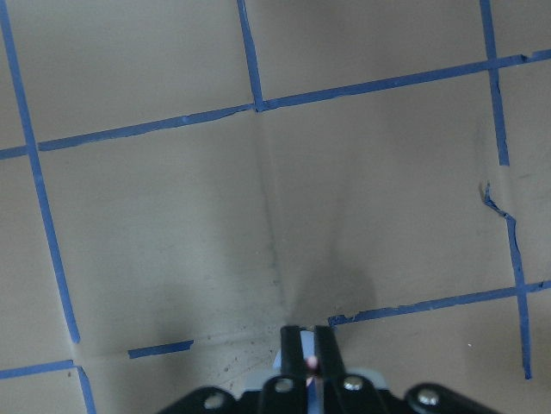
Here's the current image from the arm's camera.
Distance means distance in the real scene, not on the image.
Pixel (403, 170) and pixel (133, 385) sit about 375 millimeters from each other.
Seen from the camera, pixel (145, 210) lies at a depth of 422 millimeters.
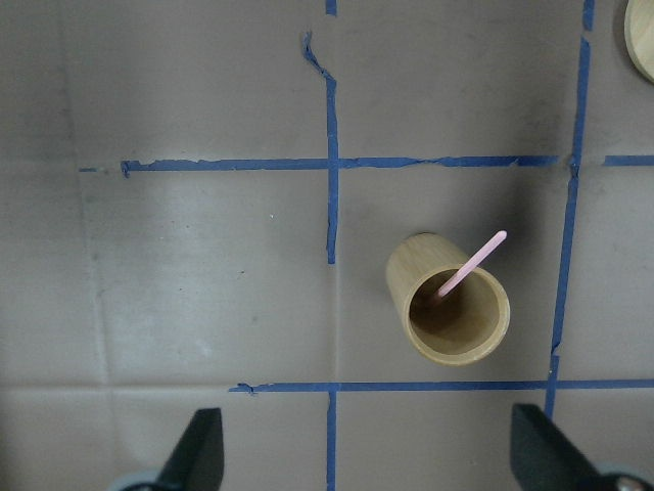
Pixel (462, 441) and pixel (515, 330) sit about 140 millimeters from each other.
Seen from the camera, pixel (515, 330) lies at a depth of 497 millimeters.
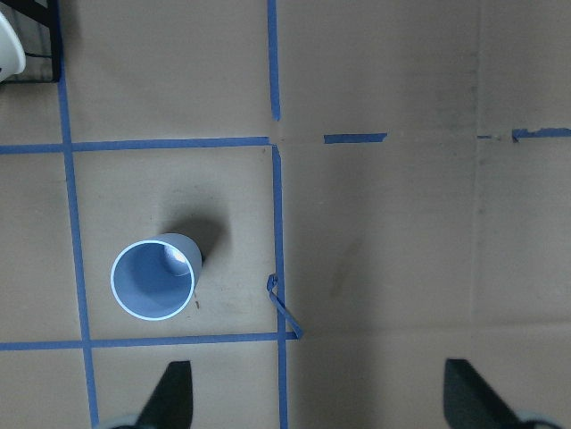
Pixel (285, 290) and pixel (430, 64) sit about 314 millimeters from each other.
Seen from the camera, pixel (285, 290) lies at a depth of 505 millimeters.
